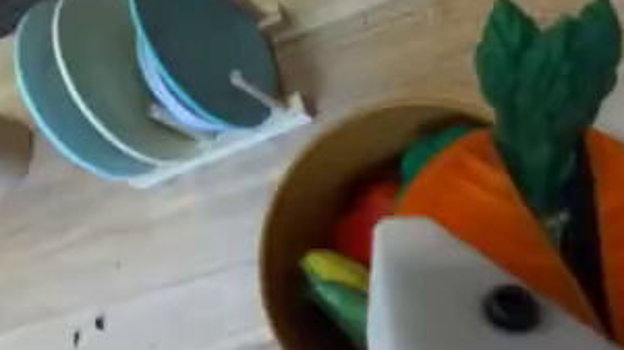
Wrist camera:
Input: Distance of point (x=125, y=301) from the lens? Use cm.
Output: 48.8cm
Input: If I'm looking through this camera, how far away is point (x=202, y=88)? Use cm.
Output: 39.7cm
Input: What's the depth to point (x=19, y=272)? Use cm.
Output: 52.8cm
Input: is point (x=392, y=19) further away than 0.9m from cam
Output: no
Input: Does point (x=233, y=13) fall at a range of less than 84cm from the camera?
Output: yes
